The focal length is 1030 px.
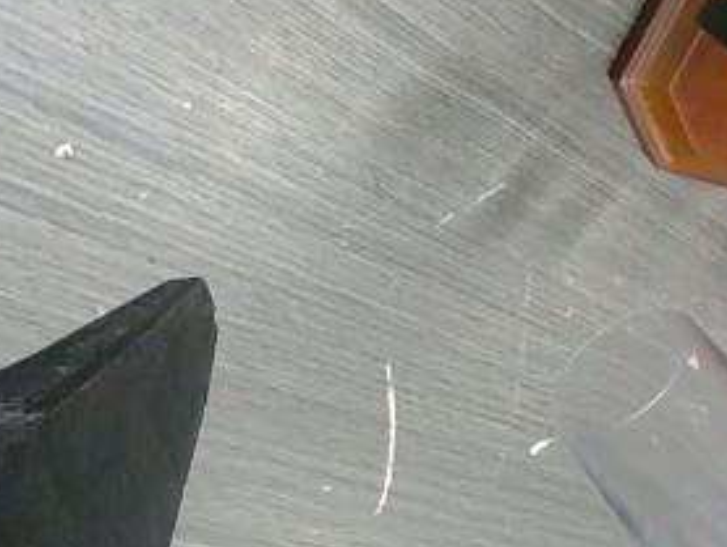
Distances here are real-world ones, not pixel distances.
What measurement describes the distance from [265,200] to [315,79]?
0.135 feet

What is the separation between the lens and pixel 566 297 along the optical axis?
0.383 metres

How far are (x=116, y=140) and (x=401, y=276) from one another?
4.26 inches

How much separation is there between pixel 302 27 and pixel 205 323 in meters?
0.153

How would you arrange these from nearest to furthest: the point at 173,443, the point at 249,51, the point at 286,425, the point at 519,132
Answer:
the point at 173,443 < the point at 249,51 < the point at 519,132 < the point at 286,425

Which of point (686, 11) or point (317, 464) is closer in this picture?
point (686, 11)

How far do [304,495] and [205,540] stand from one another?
0.126 ft

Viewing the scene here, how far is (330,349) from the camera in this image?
0.359m

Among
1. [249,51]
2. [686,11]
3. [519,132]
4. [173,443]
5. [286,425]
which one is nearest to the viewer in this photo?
[173,443]

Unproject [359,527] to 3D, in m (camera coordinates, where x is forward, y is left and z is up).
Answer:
(0.420, 0.000, -0.100)

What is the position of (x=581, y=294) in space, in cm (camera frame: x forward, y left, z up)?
(38.6, -8.4, -0.8)

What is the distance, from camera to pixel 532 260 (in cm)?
36.6

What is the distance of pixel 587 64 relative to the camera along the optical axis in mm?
322

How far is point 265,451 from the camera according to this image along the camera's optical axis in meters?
0.377

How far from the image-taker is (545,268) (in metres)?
0.371

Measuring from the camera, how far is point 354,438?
0.389m

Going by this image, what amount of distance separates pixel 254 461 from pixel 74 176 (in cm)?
13.5

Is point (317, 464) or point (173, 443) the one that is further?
point (317, 464)

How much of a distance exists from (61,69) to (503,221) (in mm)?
153

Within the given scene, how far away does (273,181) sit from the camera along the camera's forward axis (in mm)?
311

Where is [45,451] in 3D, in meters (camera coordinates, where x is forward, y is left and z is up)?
(0.098, 0.028, -0.016)

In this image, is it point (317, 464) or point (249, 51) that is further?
point (317, 464)

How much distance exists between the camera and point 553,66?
0.319 meters
